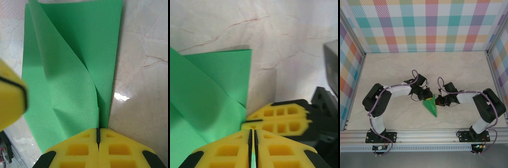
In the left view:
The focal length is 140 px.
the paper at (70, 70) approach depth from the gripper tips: 20 mm
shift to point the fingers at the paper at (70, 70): Left 19 mm, up 40 mm
